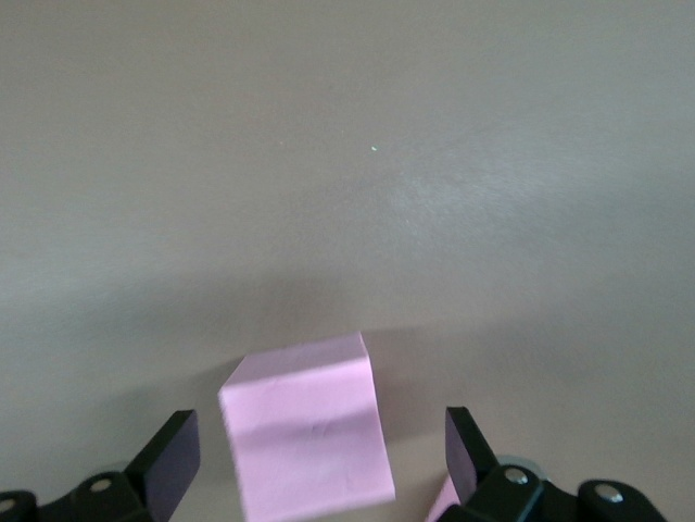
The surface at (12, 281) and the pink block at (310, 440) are 0.183 meters apart.
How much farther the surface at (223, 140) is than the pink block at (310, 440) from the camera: 0.055 meters.
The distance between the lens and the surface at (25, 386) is 0.224 meters.
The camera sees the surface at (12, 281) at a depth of 0.223 meters.
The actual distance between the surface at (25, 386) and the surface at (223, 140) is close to 0.170 meters.
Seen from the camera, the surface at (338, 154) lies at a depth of 0.231 meters.
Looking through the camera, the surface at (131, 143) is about 0.225 meters away.
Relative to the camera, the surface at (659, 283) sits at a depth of 0.243 meters.
